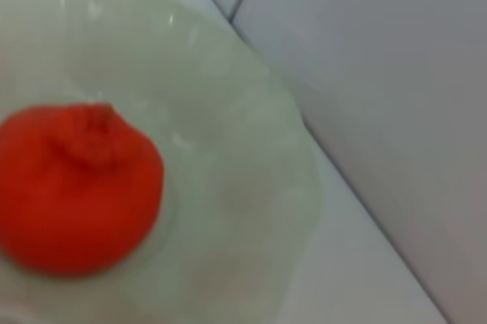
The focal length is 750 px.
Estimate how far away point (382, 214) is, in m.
0.47
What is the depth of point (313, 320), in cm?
41.0
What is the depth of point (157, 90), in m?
0.44
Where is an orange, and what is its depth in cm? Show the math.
Position in the image: (69, 188)
Edges: (70, 105), (70, 276)
Size in the image = 276 - 105 = 171 px
Physical size ≈ 7.9 cm
Depth = focal length × physical size / size in the image = 750 × 7.9 / 171 = 34.6 cm
